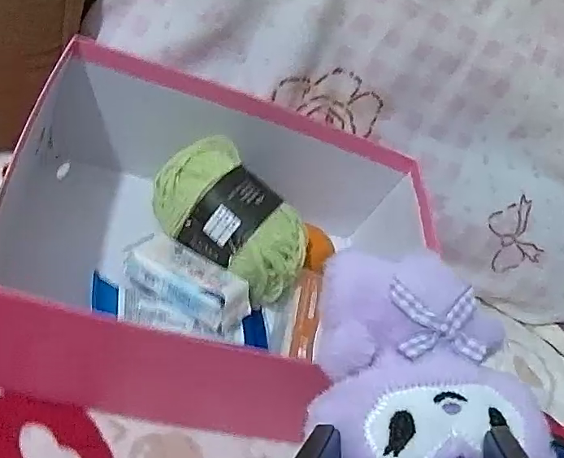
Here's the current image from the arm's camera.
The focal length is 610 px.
Of the surface at column 236, row 211 and the surface at column 391, row 133, which sits deeper in the scene?
Answer:
the surface at column 391, row 133
Find the distance between the surface at column 264, row 121 and the camera.
Answer:
44.0 centimetres
How far does the camera sit from the surface at column 198, row 297?
Answer:
38.9 centimetres
From this vantage point, how far off is the surface at column 267, row 385?
Answer:
32.0 centimetres
What is the distance between the camera and the surface at column 167, row 223?
Answer:
42.7 centimetres
Looking at this photo, what's the depth of the surface at column 80, row 163?
Answer:
45.7 centimetres
